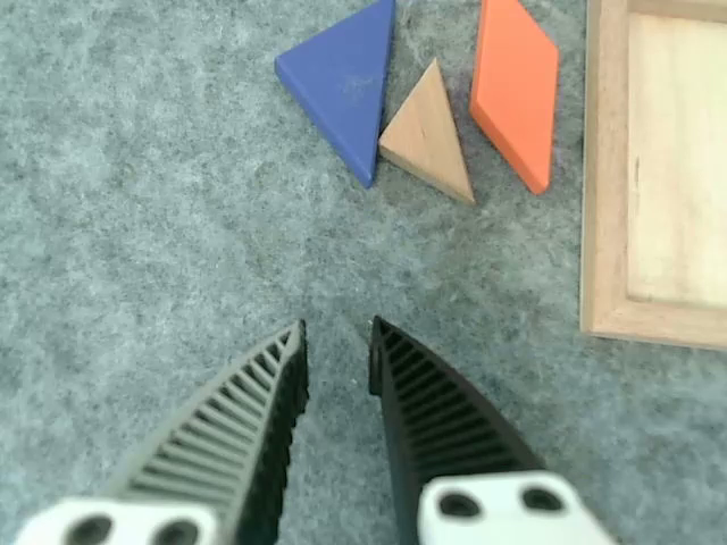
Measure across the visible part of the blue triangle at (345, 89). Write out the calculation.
Actual size ~ 3.2 cm
Opposite edges: (280, 81), (383, 94)
Size in pixels = sqrt((383 - 280)**2 + (94 - 81)**2) = 104 px
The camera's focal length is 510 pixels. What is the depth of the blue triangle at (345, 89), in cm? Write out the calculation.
Distance = focal length * actual size / size in pixels = 510 * 3.2 / 104 = 15.7 cm
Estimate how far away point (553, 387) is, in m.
0.15
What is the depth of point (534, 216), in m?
0.16
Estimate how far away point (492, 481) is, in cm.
7.9
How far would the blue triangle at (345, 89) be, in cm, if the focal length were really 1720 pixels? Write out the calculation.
Distance = focal length * actual size / size in pixels = 1720 * 3.2 / 104 = 52.9 cm
